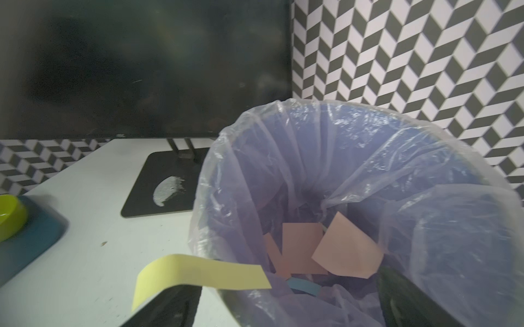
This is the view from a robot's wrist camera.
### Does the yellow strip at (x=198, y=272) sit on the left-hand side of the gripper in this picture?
Yes

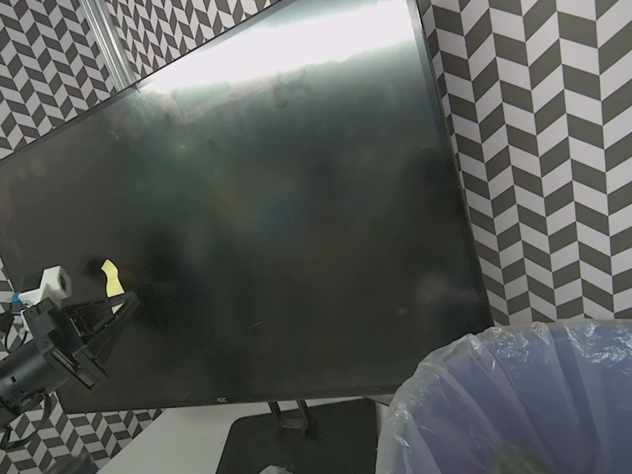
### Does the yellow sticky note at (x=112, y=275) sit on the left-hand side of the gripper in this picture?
Yes

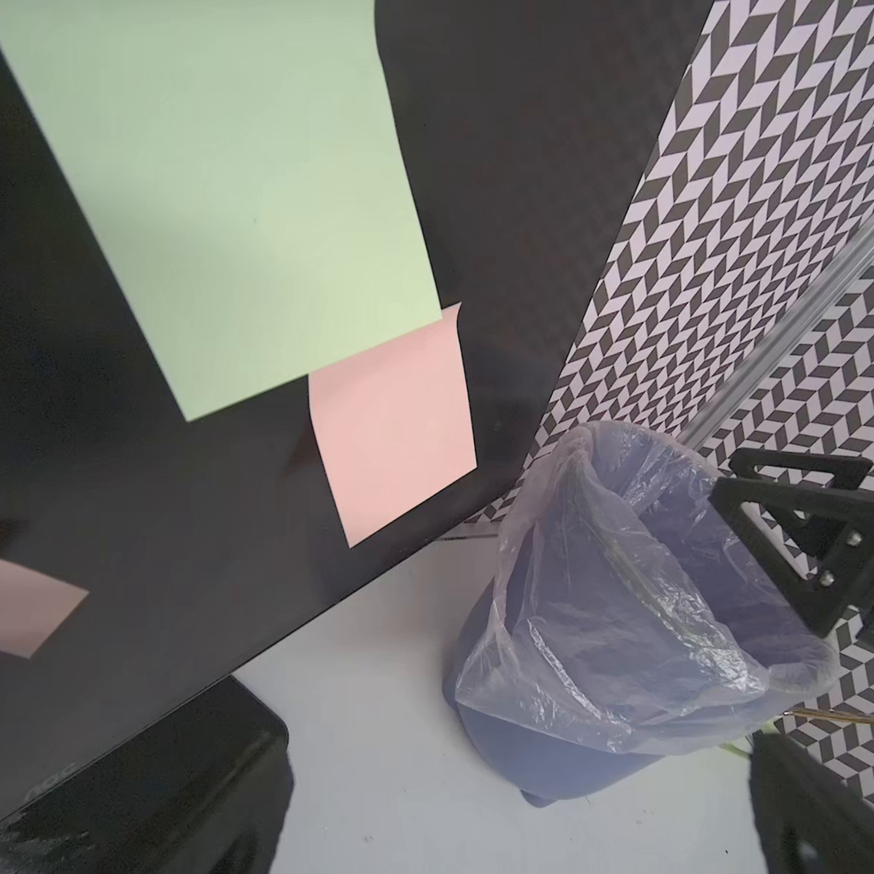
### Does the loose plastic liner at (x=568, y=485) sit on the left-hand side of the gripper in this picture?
No

